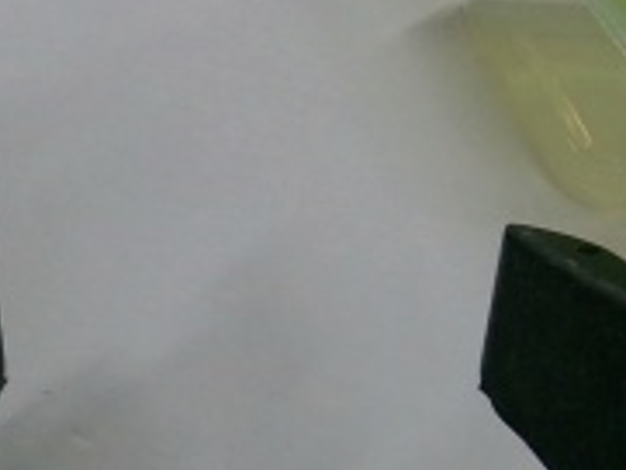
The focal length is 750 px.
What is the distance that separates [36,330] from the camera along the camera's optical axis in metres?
0.133

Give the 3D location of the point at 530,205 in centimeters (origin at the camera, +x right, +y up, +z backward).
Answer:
(5.6, 0.7, -20.9)

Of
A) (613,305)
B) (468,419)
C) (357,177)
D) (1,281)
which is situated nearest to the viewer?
(613,305)

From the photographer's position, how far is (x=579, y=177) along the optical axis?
22.4cm

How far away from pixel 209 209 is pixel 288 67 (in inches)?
2.25

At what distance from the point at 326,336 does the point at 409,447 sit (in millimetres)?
28

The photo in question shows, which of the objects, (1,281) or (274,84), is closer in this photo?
(1,281)

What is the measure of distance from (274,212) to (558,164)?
9.3cm

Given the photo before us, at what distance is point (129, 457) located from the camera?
126 millimetres

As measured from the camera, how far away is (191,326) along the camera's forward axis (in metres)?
0.147

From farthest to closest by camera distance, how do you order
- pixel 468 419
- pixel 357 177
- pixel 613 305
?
pixel 357 177
pixel 468 419
pixel 613 305

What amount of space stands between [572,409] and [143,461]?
7.1 centimetres

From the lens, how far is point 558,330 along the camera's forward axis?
0.098 m

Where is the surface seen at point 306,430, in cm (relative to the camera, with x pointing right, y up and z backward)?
(-0.2, -3.8, -14.4)

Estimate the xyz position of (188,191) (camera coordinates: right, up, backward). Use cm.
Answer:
(-2.8, 1.0, -16.7)

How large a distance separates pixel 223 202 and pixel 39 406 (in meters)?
0.064

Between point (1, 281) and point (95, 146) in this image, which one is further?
point (95, 146)

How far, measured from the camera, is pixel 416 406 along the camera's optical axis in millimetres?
157

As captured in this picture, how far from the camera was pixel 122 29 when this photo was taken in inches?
7.45

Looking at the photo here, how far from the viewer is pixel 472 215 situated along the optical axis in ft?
0.649

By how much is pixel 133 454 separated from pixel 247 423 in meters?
0.023

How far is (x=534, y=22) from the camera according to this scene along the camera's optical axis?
25.8cm
